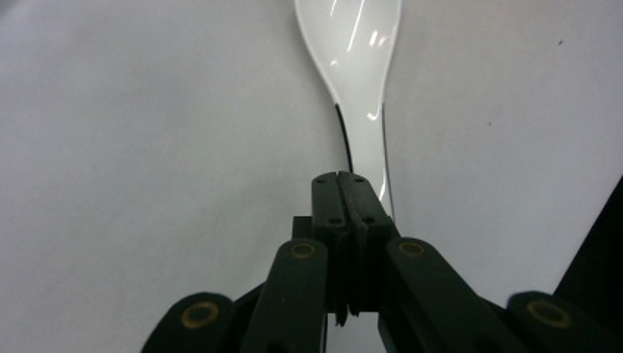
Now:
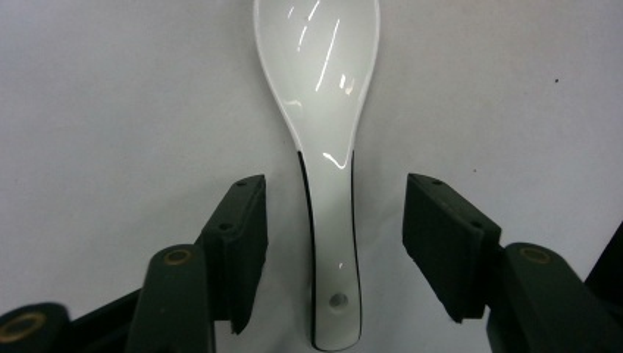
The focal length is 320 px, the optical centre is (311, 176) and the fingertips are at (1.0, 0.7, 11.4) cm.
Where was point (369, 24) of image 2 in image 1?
out of view
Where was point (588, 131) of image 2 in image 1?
[591, 88]
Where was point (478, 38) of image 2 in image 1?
[487, 7]
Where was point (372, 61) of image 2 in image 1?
[397, 14]
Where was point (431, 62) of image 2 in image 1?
[446, 28]
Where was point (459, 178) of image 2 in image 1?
[475, 131]
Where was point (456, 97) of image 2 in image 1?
[470, 59]
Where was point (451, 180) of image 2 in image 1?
[468, 132]
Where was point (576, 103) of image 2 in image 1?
[579, 63]
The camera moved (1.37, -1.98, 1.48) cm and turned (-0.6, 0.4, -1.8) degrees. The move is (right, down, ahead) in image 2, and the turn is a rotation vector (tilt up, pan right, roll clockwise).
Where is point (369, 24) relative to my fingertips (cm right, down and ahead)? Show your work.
Match in image 1: out of view, so can't triangulate
Depth by eye ≈ 12.5 cm
Right of the camera = (x - centre x) * depth / focal length = (369 - 311) * 12.5 / 320 = 2.3 cm
Down from the camera = (y - centre y) * depth / focal length = (24 - 176) * 12.5 / 320 = -5.9 cm
From the fingertips = (right, down, depth) - fingertips = (2.3, -5.9, 12.5) - (1.0, 0.7, 11.4) = (1.3, -6.6, 1.1) cm
Between the fingers? no
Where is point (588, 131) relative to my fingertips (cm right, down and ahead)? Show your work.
Match in image 1: (591, 88)
Lens distortion: small
Without the rotation = (591, 88) rotated by (0.6, -0.4, 1.8) degrees = (591, 94)
Shift in y = 94 - 131 = -37 px
Pixels from centre = 94 - 176 = -82 px
Depth = (focal length * move down - pixels from centre * move ahead) / shift = (320 * (-1.98) - (-82) * 1.48) / (-37) = (-633.6 - (-121.36)) / (-37) = -512.24 / (-37) = 13.8 cm
Right of the camera ≈ 12.1 cm
Down from the camera ≈ -2.0 cm
From the fingertips = (right, down, depth) - fingertips = (12.1, -2.0, 13.8) - (1.0, 0.7, 11.4) = (11.1, -2.7, 2.4) cm
Between the fingers? no
